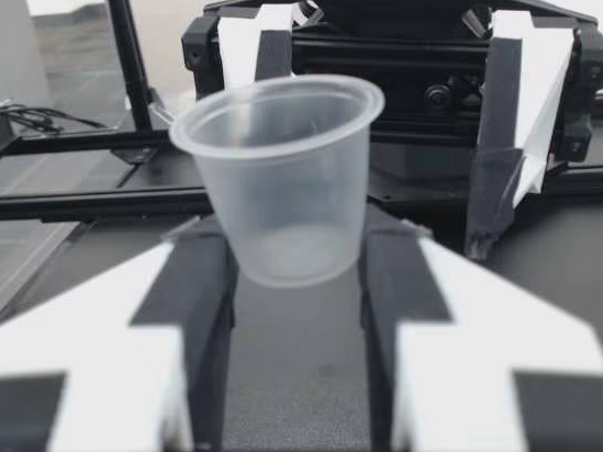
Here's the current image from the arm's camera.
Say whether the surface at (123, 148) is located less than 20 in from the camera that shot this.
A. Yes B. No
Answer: B
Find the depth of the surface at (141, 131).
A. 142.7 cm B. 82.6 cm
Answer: B
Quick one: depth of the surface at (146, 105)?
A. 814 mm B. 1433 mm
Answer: A
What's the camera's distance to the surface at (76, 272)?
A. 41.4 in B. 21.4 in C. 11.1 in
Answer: B
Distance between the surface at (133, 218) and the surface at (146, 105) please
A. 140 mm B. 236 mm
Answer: B
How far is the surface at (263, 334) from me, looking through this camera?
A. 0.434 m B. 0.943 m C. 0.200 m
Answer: A
